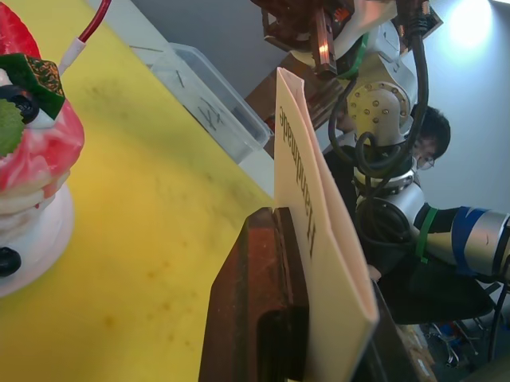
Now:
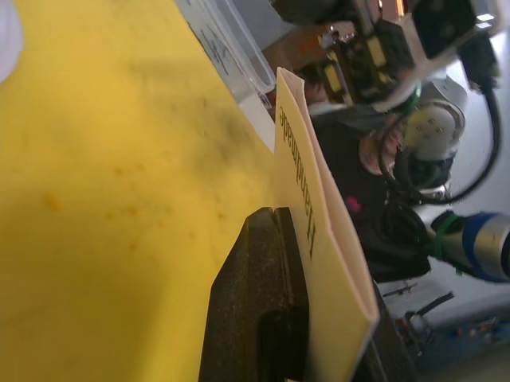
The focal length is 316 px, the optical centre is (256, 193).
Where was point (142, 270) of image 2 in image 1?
[181, 353]
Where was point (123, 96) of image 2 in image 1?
[144, 205]
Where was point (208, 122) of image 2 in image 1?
[214, 196]
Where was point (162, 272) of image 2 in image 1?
[197, 350]
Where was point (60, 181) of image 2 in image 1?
[113, 301]
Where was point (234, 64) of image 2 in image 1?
[229, 128]
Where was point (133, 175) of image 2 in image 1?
[162, 274]
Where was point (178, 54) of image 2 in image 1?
[179, 141]
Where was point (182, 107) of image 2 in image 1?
[191, 191]
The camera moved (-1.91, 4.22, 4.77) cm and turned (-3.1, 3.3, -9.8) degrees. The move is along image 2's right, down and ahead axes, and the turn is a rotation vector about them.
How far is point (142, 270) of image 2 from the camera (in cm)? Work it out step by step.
Match in image 1: (181, 353)
Lens distortion: small
With the camera's turn undone = (181, 353) rotated by (3.1, -3.3, 9.8) degrees = (139, 318)
Shift in y = 318 - 270 = 48 px
Pixels from centre = 318 - 193 = 125 px
Depth = (focal length · move down - pixels from centre · move ahead) / shift = (316 · 4.22 - 125 · 4.77) / 48 = (1333.52 - 596.25) / 48 = 737.27 / 48 = 15.4 cm
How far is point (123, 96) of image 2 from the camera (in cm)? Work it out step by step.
Match in image 1: (144, 205)
Lens distortion: small
With the camera's turn undone = (144, 205) rotated by (3.1, -3.3, 9.8) degrees = (124, 167)
Shift in y = 167 - 96 = 71 px
Pixels from centre = 167 - 193 = -26 px
Depth = (focal length · move down - pixels from centre · move ahead) / shift = (316 · 4.22 - (-26) · 4.77) / 71 = (1333.52 - (-124.02)) / 71 = 1457.54 / 71 = 20.5 cm
